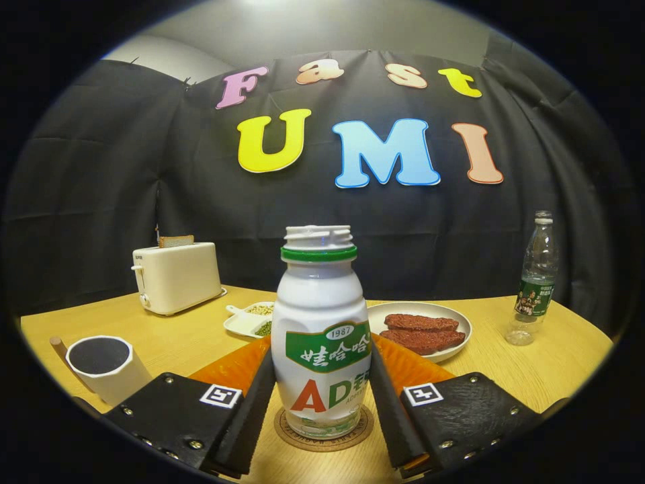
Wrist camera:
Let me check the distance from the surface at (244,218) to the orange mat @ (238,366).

0.671 m

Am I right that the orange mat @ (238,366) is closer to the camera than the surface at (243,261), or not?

yep

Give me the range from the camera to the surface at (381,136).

0.598 m

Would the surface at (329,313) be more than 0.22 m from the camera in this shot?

nope

